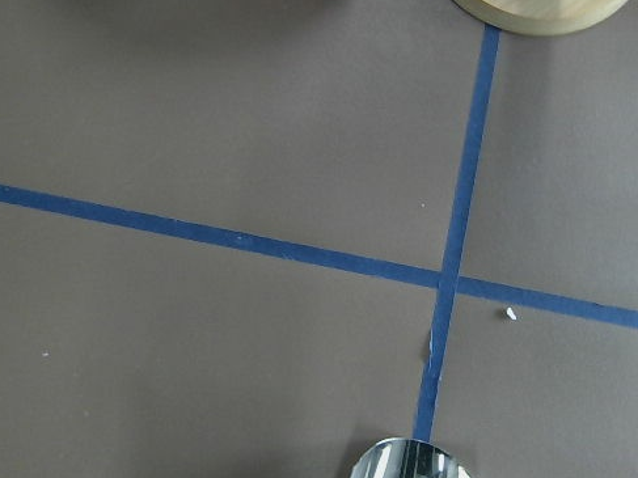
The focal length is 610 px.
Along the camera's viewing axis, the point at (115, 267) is 351 mm out.
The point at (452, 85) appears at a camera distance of 358 mm.
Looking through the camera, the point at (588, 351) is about 341 mm away.
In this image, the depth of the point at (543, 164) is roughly 352 mm.
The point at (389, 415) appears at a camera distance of 340 mm.
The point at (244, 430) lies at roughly 341 mm from the camera.
